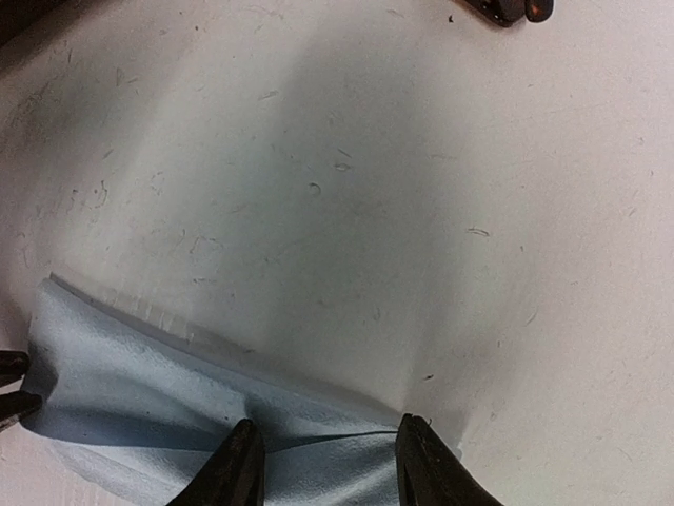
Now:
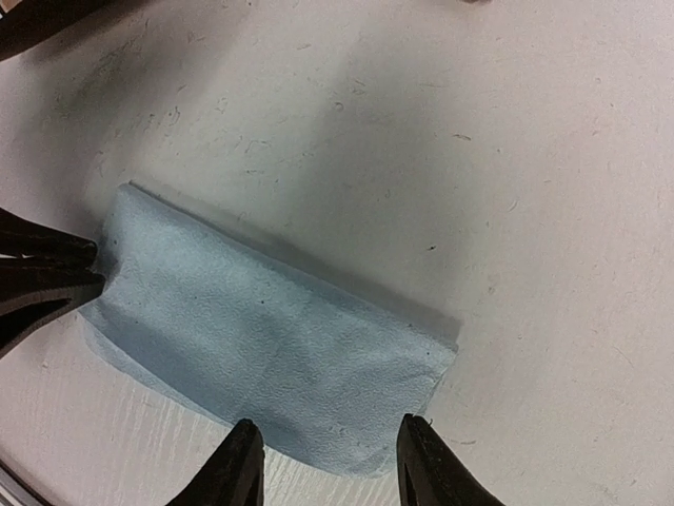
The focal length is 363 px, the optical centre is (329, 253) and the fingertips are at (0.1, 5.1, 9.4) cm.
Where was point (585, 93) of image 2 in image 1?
[625, 159]
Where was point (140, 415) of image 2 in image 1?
out of view
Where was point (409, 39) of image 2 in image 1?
[414, 85]
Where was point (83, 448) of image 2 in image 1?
out of view
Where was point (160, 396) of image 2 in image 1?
[132, 504]
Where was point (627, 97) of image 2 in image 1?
[669, 161]
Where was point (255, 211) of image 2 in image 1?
[207, 330]
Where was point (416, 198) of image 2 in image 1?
[413, 319]
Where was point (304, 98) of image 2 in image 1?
[267, 176]
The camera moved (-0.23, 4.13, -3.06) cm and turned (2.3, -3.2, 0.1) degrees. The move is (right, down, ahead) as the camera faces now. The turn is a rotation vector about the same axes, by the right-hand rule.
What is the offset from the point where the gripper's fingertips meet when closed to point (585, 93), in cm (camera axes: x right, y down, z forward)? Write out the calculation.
Match in image 1: (625, 159)
Lens distortion: too large to triangulate
Depth by eye ≈ 12.4 cm
Right of the camera ≈ 11.5 cm
Down from the camera ≈ -7.2 cm
From the fingertips = (right, down, depth) - fingertips = (11.5, -7.2, 12.4) - (0.1, 5.1, 9.4) = (11.4, -12.3, 3.0) cm
Would the fingertips close on that exact spot? no
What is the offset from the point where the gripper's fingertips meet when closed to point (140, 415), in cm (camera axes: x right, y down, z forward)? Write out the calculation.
Match in image 1: out of view, so can't triangulate
Depth by eye ≈ 12.8 cm
Right of the camera ≈ -7.9 cm
Down from the camera ≈ 6.8 cm
From the fingertips = (right, down, depth) - fingertips = (-7.9, 6.8, 12.8) - (0.1, 5.1, 9.4) = (-8.0, 1.7, 3.4) cm
Would the fingertips close on that exact spot? no
